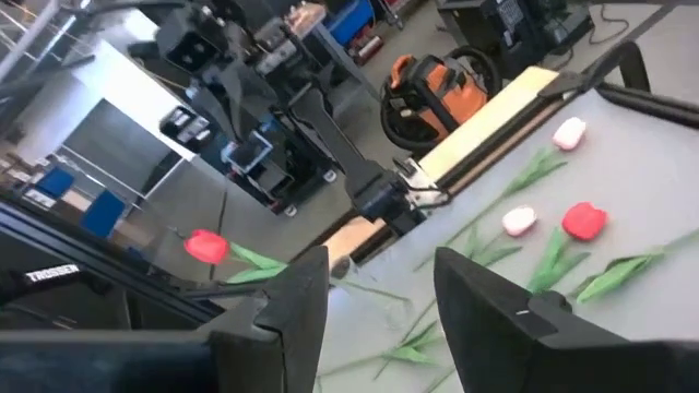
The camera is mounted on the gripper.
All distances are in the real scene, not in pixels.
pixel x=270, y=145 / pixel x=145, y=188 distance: 2.50 m.
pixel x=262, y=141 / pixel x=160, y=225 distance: 2.66 m.
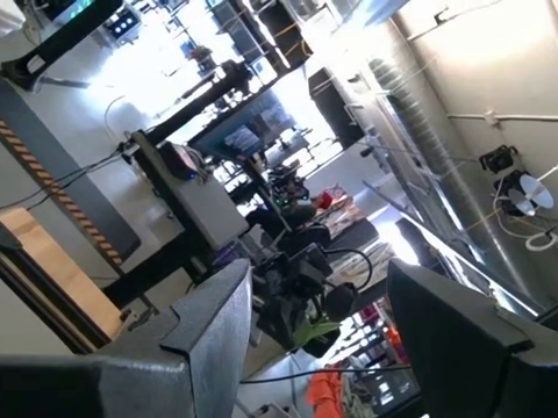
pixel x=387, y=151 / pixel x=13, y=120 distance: 4.14 m.
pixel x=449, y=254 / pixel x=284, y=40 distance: 3.45 m.
